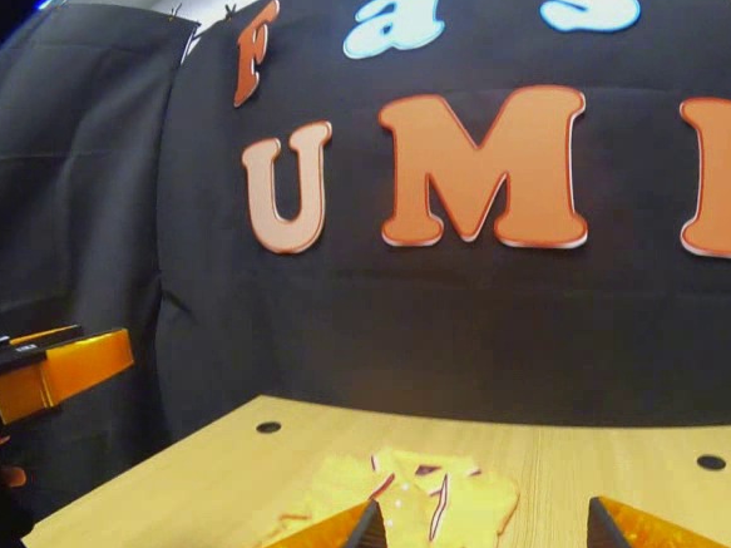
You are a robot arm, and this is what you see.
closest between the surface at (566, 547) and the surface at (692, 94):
The surface at (566, 547)
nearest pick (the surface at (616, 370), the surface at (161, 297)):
The surface at (616, 370)
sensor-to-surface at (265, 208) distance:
919 millimeters
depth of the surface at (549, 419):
673 millimeters
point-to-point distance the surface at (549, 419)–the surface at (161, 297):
1008 millimeters
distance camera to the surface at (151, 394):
922 millimeters
